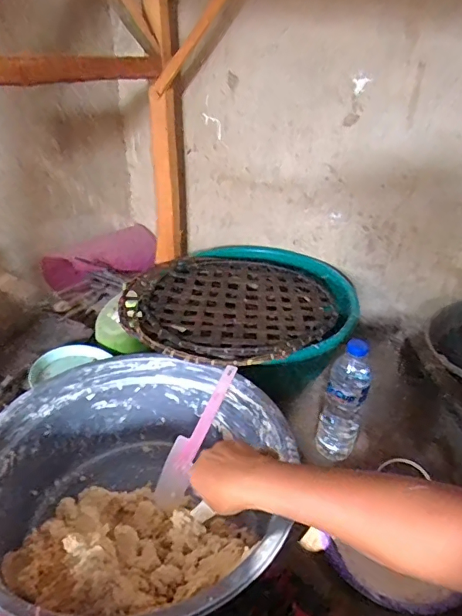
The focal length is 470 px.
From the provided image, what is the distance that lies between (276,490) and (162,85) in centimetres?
85.6

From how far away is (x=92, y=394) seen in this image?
760 mm

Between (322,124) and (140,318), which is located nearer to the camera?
(140,318)

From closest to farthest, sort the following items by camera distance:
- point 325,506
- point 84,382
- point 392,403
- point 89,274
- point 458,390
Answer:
point 325,506 → point 84,382 → point 458,390 → point 392,403 → point 89,274

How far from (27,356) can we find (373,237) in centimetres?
80.3

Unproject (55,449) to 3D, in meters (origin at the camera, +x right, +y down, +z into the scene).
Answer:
(-0.282, 0.227, 0.753)

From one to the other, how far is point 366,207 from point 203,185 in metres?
0.402

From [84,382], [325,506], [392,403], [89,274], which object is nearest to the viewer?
[325,506]

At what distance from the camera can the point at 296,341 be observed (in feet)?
2.593

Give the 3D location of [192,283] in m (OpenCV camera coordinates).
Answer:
(-0.079, -0.050, 0.968)

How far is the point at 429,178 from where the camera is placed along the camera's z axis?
3.071 feet

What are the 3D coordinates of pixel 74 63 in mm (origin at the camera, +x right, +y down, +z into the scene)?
(-259, -404, 773)

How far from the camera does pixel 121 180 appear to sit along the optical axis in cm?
126.1

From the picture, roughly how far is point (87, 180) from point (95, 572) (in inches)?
36.34

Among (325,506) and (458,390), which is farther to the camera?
(458,390)

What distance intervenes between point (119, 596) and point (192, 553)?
0.304 ft

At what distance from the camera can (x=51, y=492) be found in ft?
2.398

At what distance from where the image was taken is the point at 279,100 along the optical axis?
0.985 m

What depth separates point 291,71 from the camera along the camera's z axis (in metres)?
0.942

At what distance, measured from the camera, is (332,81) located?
91.7cm

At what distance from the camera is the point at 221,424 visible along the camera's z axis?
776 millimetres

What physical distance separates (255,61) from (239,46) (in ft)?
0.154

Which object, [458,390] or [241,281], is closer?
[458,390]
